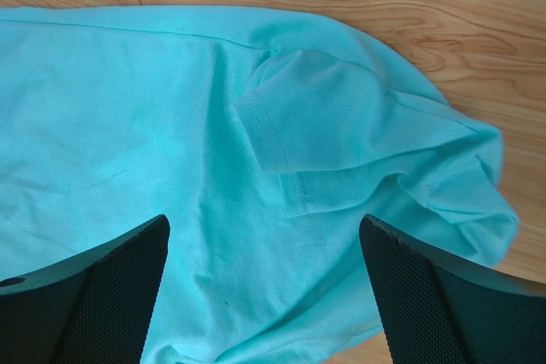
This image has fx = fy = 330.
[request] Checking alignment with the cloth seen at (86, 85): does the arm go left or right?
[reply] Left
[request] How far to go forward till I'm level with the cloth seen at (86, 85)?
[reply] 14.4 cm
